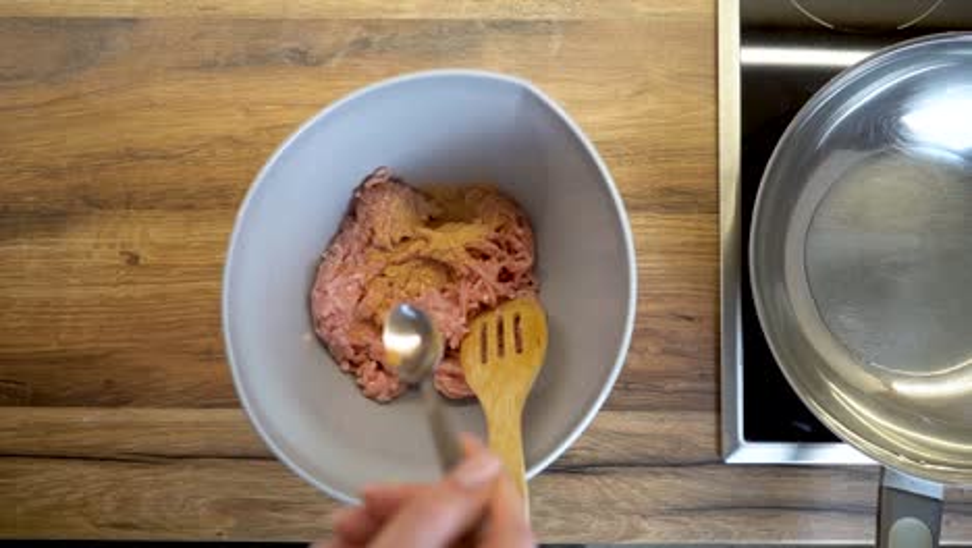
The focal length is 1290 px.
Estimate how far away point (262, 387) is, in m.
0.744
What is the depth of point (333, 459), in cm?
75.6
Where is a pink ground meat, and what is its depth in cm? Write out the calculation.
Pixel: (418, 270)
Edges: (325, 341), (514, 202)
Size in the image = √((514 - 325)² + (341 - 202)²) = 235 px
True size ≈ 14.9 cm
Distance = focal length × true size / size in the image = 1290 × 14.9 / 235 = 81.8 cm
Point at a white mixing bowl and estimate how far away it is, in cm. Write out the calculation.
Pixel: (418, 154)
Edges: (244, 403), (588, 142)
Size in the image = √((588 - 244)² + (403 - 142)²) = 432 px
True size ≈ 26.1 cm
Distance = focal length × true size / size in the image = 1290 × 26.1 / 432 = 77.9 cm
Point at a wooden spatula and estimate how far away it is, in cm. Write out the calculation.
Pixel: (505, 374)
Edges: (507, 302), (524, 499)
Size in the image = √((524 - 507)² + (499 - 302)²) = 198 px
True size ≈ 12.0 cm
Distance = focal length × true size / size in the image = 1290 × 12.0 / 198 = 78.2 cm
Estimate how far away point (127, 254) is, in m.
0.855
